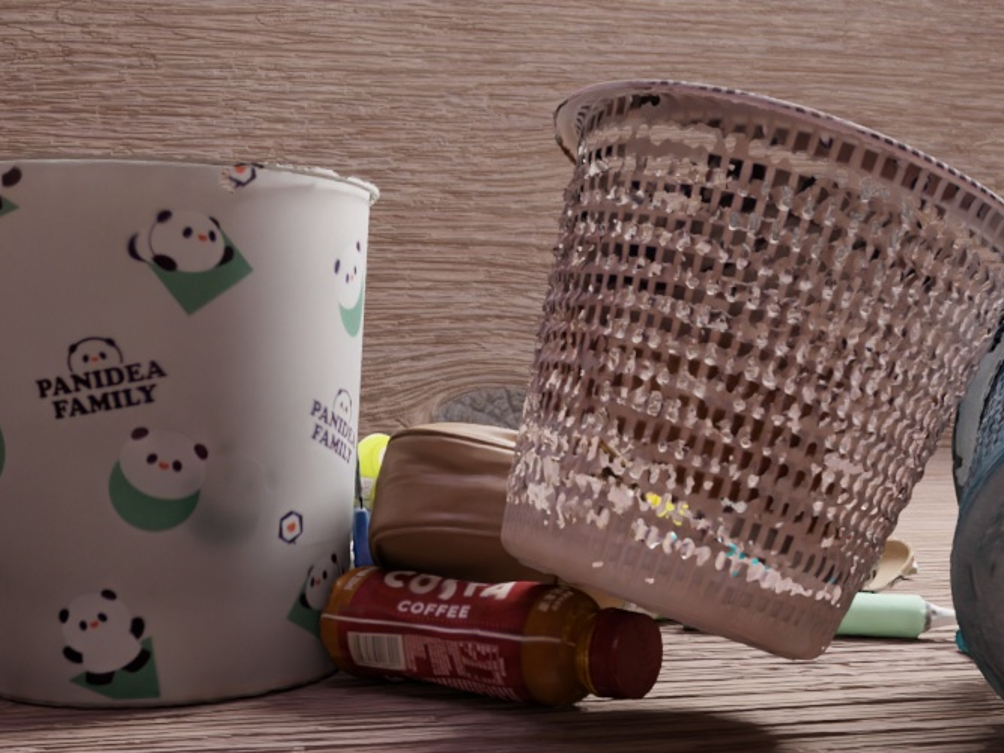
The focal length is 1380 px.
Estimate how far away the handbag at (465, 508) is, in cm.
76.2
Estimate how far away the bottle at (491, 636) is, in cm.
66.1
